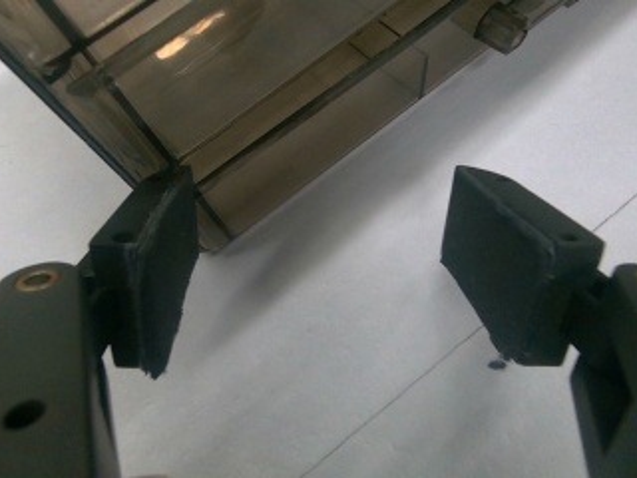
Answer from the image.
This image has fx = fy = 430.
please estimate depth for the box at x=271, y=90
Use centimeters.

roughly 9.8cm

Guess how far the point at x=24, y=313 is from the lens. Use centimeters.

roughly 6.0cm

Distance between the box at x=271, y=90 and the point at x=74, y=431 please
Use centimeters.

roughly 7.8cm

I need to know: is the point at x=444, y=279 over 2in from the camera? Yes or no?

yes

